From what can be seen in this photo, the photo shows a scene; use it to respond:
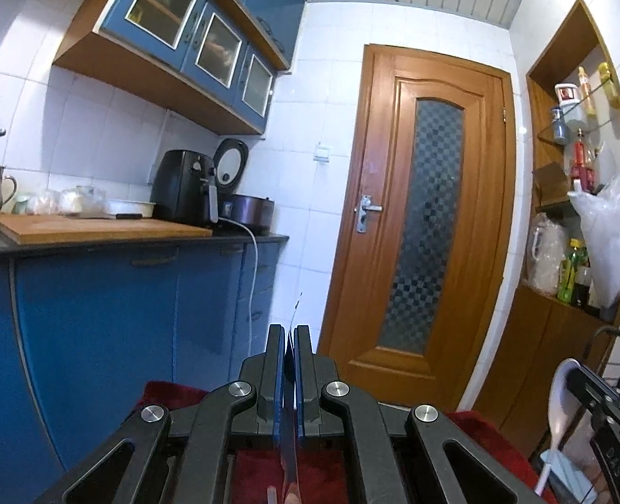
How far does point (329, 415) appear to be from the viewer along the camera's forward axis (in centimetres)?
7.1

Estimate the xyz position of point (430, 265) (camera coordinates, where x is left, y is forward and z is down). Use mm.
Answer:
(-583, 1276, 61)

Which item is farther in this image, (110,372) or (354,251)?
(354,251)

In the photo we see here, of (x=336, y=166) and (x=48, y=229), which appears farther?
(x=336, y=166)

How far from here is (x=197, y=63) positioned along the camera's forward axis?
0.81 metres

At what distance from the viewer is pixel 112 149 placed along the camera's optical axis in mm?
857

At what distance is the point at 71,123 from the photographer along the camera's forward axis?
0.64 metres

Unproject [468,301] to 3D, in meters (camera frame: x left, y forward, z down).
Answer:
(-0.786, 1.230, 0.238)

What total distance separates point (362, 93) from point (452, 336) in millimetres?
1314

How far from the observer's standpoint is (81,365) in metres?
0.42

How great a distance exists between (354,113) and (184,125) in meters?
0.86

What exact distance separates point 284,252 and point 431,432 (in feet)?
4.67

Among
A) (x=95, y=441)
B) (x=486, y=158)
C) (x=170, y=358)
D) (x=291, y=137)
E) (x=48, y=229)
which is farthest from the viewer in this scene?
(x=291, y=137)

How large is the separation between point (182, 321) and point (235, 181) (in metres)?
0.89

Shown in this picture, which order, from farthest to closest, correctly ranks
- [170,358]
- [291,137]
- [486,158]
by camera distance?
[291,137] → [486,158] → [170,358]

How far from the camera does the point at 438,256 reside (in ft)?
4.14

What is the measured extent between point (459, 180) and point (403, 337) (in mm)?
820

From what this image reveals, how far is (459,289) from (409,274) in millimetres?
271

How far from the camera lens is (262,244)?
1251mm

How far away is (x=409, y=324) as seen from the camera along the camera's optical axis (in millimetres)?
1314

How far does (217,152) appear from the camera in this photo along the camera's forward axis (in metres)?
1.24

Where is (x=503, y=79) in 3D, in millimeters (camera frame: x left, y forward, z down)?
(-1103, 1082, -963)

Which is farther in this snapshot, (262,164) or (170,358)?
(262,164)
